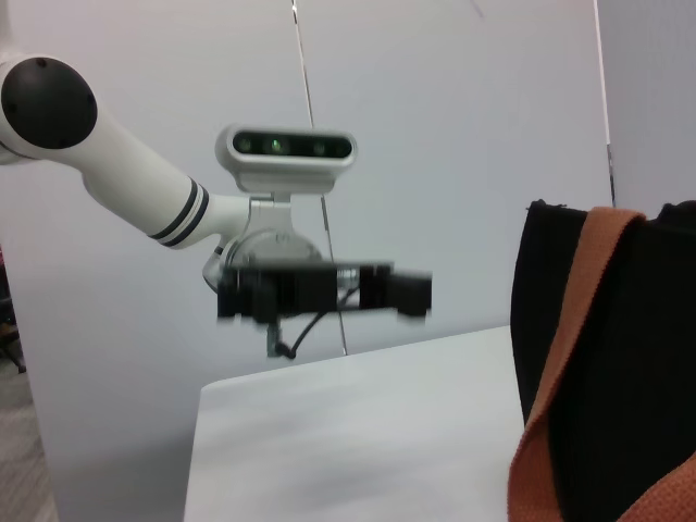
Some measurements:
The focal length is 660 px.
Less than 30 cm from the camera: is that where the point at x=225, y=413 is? no
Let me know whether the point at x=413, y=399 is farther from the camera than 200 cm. no
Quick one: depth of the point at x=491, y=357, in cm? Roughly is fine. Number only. 77
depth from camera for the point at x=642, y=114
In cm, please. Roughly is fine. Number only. 84
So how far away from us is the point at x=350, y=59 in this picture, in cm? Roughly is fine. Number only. 79
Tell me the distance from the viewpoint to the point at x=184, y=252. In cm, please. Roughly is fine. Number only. 77
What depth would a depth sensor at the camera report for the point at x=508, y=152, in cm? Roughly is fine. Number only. 85
